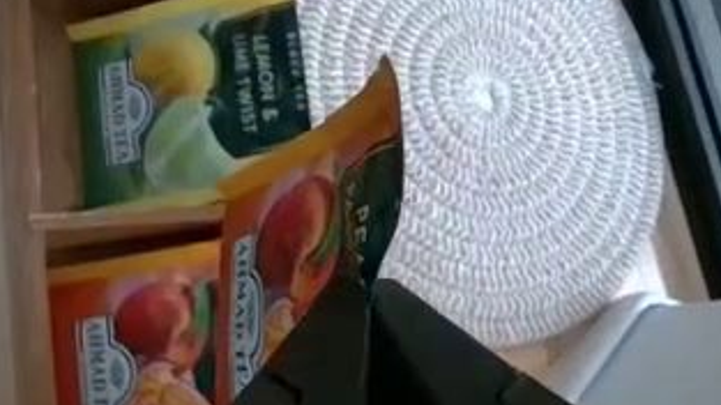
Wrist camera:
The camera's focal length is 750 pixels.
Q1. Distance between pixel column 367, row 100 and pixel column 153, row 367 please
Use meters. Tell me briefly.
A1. Looks like 0.112m.

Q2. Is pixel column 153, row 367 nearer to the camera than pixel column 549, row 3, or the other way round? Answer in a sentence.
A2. Pixel column 153, row 367 is closest.

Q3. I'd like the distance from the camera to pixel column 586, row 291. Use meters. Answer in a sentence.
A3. It's 0.308m away.

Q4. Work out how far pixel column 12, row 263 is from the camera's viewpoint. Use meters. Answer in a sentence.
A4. It's roughly 0.216m from the lens.

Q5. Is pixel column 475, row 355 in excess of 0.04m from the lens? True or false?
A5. true

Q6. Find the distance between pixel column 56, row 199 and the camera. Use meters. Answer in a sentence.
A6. It's 0.213m away.

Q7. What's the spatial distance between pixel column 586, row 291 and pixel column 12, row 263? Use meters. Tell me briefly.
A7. 0.215m or so.

